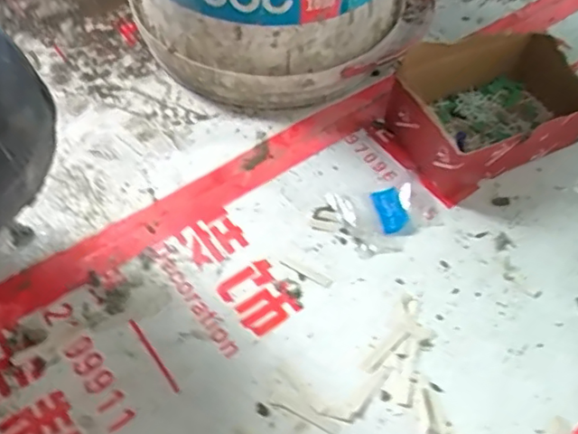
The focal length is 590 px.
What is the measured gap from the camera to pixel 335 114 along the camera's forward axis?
66.3 centimetres

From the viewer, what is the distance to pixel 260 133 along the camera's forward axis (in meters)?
0.634

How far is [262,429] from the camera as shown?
462mm

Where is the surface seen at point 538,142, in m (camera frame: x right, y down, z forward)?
(0.255, -0.076, 0.596)

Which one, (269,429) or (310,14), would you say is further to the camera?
(310,14)

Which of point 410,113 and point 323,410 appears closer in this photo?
point 323,410

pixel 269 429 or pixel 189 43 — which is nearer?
pixel 269 429

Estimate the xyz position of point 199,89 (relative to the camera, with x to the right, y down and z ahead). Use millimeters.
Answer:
(-100, -141, 661)

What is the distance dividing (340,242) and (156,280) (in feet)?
0.570

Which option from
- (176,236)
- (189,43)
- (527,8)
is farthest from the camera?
(527,8)

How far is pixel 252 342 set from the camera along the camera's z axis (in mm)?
504

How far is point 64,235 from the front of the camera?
0.556 meters

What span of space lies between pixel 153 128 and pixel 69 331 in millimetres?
229

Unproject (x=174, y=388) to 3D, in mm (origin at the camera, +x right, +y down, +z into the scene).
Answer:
(-92, 137, 479)

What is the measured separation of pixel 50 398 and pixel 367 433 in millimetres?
250

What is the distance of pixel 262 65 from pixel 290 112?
6.8 cm

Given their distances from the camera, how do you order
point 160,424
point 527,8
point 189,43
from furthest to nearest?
point 527,8
point 189,43
point 160,424

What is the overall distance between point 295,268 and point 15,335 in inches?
9.48

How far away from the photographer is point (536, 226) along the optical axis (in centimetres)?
58.5

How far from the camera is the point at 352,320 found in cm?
51.8

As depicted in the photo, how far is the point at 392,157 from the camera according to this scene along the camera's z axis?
62.5 centimetres

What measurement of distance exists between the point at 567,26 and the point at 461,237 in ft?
1.388

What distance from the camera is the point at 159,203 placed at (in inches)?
22.84
